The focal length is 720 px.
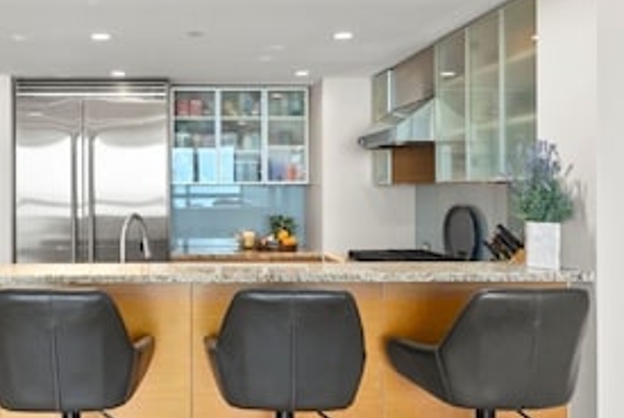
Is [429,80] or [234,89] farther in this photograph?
[234,89]

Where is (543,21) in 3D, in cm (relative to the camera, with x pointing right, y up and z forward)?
(81, 68, 277)

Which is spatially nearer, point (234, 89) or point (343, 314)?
point (343, 314)

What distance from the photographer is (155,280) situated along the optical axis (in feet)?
7.77

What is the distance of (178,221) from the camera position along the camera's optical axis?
567 cm

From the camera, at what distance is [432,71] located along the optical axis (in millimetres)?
3984

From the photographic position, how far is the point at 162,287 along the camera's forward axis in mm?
2437

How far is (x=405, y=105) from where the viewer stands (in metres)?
4.35

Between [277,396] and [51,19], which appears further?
[51,19]

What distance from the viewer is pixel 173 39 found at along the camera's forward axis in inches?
145

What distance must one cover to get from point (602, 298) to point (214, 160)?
11.0ft

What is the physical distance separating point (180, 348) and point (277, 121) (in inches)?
127

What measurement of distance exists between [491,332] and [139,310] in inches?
44.0

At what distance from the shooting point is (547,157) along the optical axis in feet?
8.54

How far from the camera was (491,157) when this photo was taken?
3269 mm

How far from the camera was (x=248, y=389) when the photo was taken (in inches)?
80.4

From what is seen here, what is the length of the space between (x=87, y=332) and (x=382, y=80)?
11.1 ft

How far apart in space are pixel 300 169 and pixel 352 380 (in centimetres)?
350

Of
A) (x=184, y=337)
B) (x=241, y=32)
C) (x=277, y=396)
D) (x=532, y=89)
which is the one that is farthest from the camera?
(x=241, y=32)

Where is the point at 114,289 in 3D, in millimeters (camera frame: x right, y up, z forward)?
(-687, -279, 2407)

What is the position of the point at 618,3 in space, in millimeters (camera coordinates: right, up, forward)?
(944, 656, 2475)

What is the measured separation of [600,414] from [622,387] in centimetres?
11

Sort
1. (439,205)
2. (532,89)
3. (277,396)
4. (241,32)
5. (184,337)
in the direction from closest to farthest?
(277,396)
(184,337)
(532,89)
(241,32)
(439,205)
